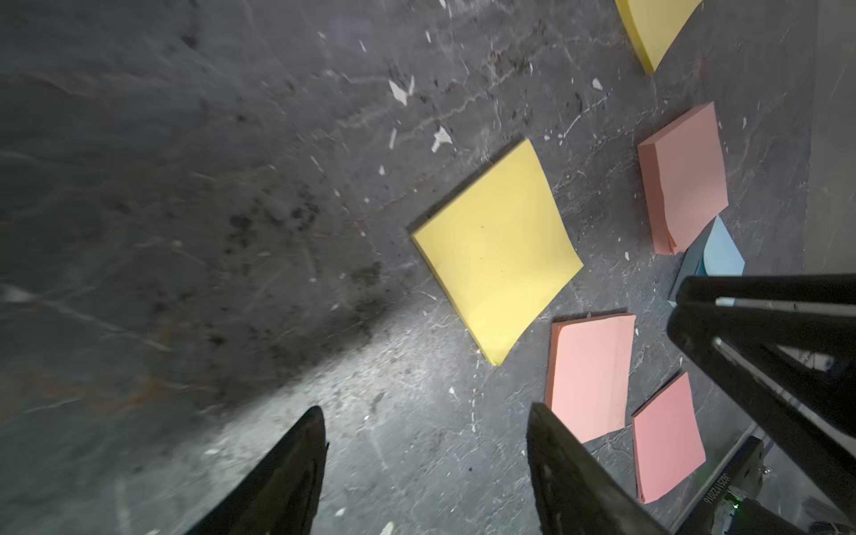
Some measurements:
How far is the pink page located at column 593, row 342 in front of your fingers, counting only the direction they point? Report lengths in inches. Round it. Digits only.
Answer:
3
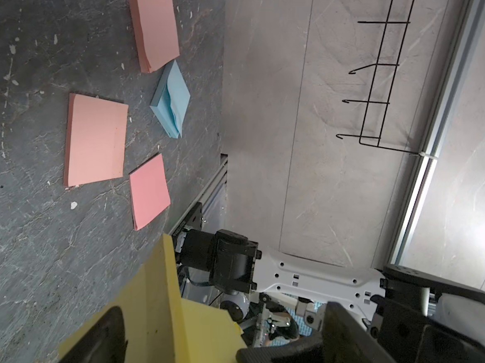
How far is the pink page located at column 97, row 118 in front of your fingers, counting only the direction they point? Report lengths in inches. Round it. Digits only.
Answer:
7
